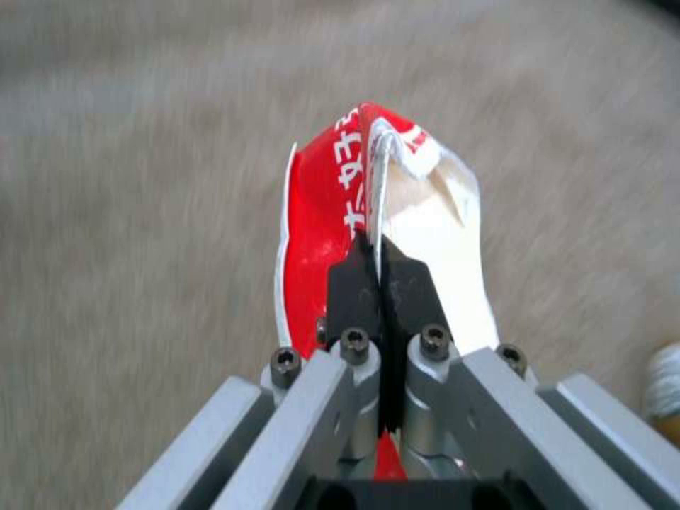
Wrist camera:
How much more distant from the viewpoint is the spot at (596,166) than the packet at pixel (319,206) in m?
0.275 m

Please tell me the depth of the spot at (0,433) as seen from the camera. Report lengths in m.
0.226 m

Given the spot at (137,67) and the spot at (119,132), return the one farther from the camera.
The spot at (137,67)

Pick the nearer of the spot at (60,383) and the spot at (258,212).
The spot at (60,383)

